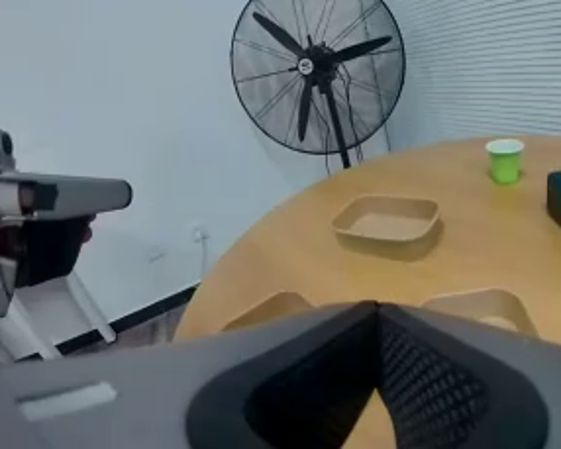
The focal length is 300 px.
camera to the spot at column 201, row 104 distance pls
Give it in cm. 143.1 centimeters
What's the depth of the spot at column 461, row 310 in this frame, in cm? 29.4 centimeters
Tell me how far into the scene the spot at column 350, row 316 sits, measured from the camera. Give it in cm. 9.9 centimeters
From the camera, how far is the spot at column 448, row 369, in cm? 6.5 centimeters
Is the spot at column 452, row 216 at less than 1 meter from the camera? Yes
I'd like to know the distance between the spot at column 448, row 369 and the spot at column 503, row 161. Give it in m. 0.532 meters
